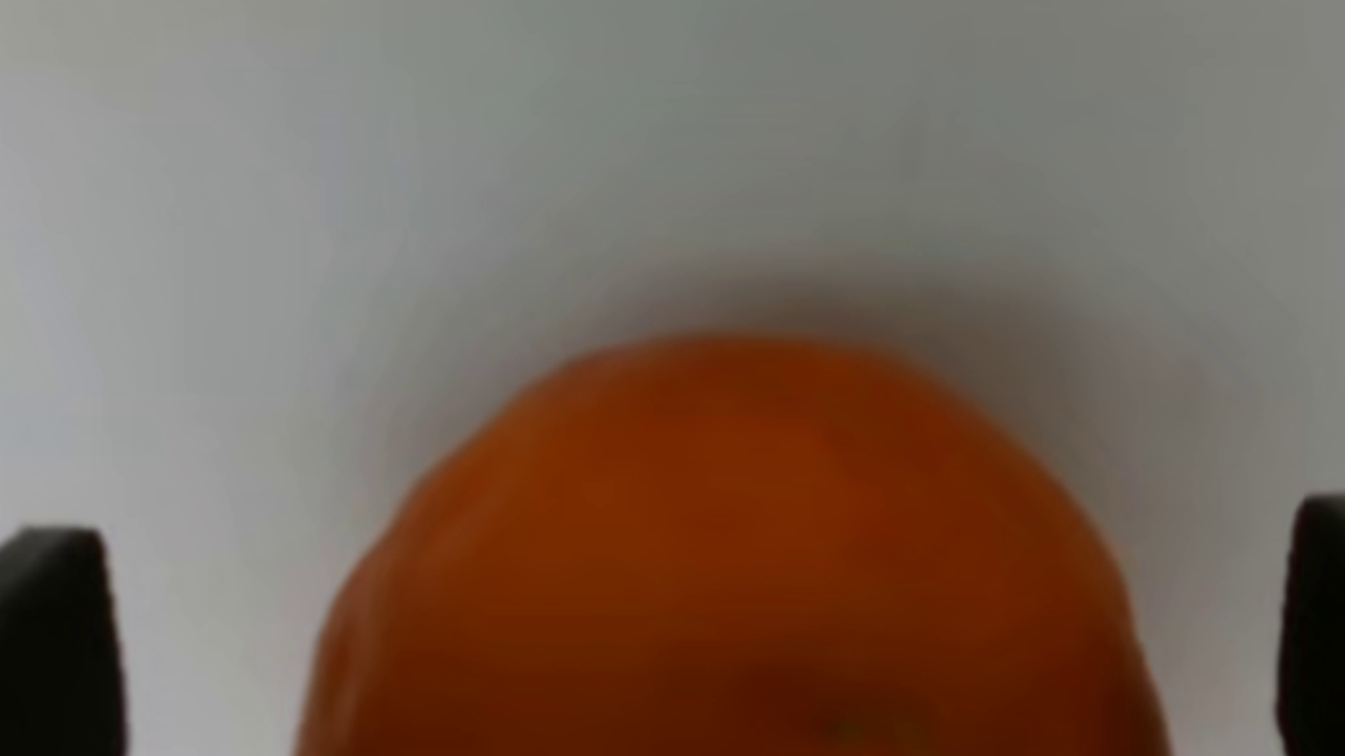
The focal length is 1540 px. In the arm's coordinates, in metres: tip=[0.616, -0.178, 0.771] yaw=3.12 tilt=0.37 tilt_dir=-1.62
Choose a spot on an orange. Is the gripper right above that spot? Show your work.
Orange: at (726, 600)
Where the gripper would land: (704, 596)
Offset right in the image ≈ 0.002 m
Offset up in the image ≈ 0.000 m
Image right, in the arm's axes = (cos(yaw), sin(yaw)) = (cos(3.12), sin(3.12)) = (-1.000, 0.022)
Image up, in the arm's axes = (-sin(yaw), cos(yaw)) = (-0.022, -1.000)
Move = offset right · image right + offset up · image up = 0.002 · (-1.000, 0.022) + 0.000 · (-0.022, -1.000) = (-0.002, 0.000) m
New position = tip + move = (0.616, -0.178) + (-0.002, 0.000) = (0.614, -0.178) m
Length of the move = √((-0.002)² + 0.000²) = 0.002 m
Lined up (within 0.02 m)? 0.002 < 0.02, so yes
